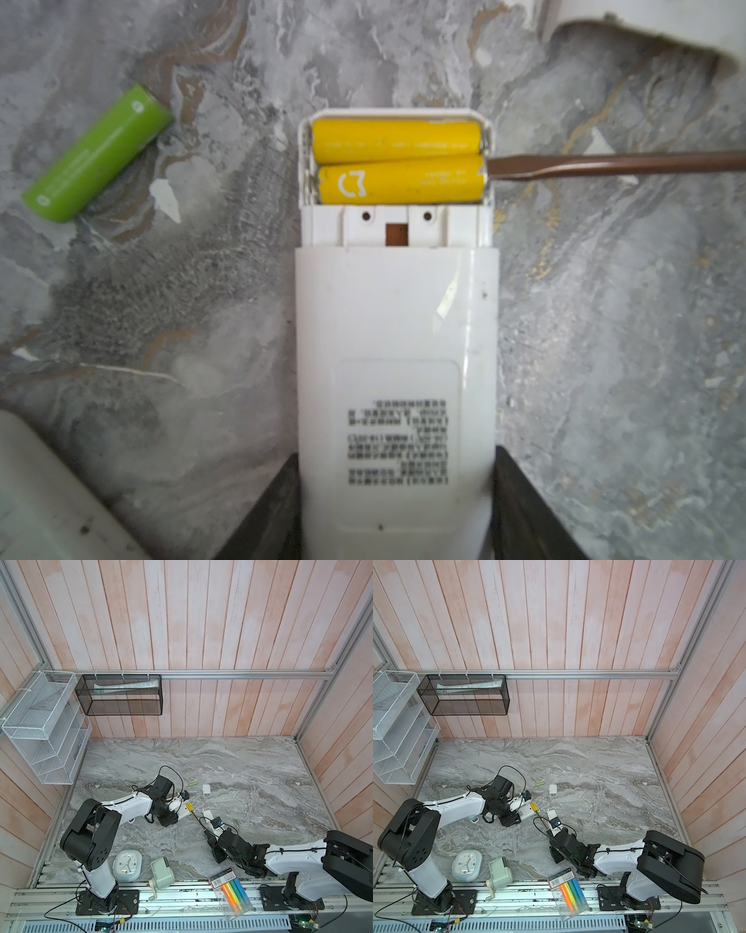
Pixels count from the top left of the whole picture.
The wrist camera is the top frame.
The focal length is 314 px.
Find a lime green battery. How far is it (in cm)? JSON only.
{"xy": [97, 153], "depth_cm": 8.4}
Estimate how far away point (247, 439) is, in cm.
9.8
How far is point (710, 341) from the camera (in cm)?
9.8
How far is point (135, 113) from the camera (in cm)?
8.2
